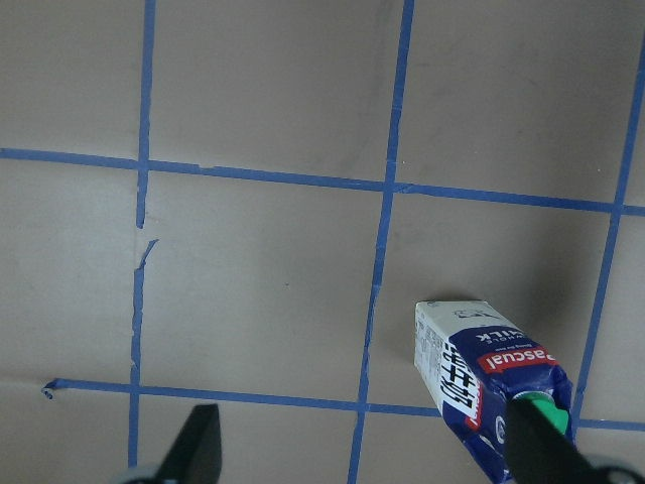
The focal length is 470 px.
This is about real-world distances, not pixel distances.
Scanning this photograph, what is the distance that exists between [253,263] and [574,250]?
13.04 inches

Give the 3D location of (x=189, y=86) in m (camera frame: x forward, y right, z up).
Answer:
(0.450, -0.129, 0.150)

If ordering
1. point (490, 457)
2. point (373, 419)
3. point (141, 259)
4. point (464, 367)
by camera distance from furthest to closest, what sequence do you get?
point (373, 419)
point (141, 259)
point (464, 367)
point (490, 457)

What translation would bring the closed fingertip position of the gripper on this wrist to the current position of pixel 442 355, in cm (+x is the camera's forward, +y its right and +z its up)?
(23.7, 8.8, -3.8)

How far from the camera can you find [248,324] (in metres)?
0.489

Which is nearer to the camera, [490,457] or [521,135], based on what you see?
[490,457]

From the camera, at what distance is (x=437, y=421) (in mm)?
512

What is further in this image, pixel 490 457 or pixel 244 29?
pixel 244 29

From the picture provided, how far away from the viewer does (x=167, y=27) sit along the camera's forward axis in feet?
1.446

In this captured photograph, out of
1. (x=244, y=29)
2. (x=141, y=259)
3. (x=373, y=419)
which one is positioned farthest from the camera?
(x=373, y=419)

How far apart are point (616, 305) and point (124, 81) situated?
0.548 meters

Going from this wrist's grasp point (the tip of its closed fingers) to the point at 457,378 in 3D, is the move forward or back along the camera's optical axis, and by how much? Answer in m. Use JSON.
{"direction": "forward", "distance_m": 0.212}

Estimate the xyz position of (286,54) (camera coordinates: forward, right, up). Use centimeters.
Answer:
(44.7, -3.6, 17.8)

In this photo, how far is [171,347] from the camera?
492 mm

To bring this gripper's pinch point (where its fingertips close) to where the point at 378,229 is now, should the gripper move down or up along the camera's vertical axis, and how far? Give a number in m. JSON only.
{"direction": "up", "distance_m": 0.070}

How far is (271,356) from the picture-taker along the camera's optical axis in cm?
49.6

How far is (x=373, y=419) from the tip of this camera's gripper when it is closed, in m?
0.377

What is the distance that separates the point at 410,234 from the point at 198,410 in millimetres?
365

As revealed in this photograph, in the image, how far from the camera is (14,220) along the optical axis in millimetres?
468

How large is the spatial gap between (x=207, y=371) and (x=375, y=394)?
0.181 meters

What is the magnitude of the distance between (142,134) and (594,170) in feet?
1.475

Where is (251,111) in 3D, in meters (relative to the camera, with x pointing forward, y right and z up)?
(0.454, -0.071, 0.127)

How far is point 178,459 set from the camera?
0.372 ft

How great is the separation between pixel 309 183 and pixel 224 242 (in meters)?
0.106

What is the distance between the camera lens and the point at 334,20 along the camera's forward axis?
44.2 cm

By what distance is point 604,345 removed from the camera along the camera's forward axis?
1.644ft

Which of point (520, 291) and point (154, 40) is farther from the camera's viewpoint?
point (520, 291)
